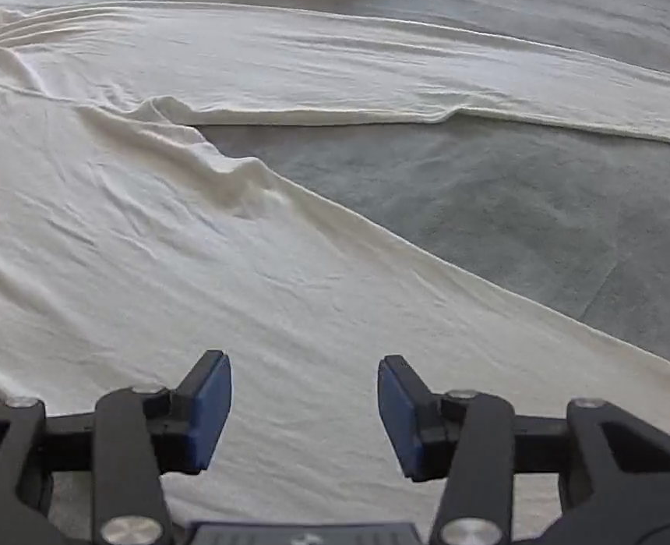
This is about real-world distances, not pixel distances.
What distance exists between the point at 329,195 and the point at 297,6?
0.262 meters

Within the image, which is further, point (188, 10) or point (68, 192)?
point (188, 10)

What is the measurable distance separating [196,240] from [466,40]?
296 mm

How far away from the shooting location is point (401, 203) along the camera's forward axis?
0.945ft

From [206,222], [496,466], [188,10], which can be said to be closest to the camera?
[496,466]

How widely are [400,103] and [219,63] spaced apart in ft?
0.430

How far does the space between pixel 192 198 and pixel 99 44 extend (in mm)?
219

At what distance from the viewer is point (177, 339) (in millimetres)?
221

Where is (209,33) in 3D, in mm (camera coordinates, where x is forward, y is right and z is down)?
(416, -97, -185)

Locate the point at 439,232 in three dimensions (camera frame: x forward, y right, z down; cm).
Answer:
(27.5, 5.0, -1.9)

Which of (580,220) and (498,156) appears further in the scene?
(498,156)

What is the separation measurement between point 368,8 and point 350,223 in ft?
0.949

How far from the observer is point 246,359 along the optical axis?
0.218 m

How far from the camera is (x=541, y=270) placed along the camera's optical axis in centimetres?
25.9

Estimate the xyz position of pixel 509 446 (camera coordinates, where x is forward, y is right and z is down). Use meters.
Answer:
(0.079, 0.026, 0.026)

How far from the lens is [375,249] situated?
26.4cm

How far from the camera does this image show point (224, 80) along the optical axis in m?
0.364

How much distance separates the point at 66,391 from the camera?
0.653 feet

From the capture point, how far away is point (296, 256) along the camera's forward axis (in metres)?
0.257

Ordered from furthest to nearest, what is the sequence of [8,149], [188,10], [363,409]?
[188,10], [8,149], [363,409]

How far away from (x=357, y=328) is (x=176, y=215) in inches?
4.16

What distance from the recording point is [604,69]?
16.39 inches

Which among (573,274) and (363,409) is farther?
(573,274)
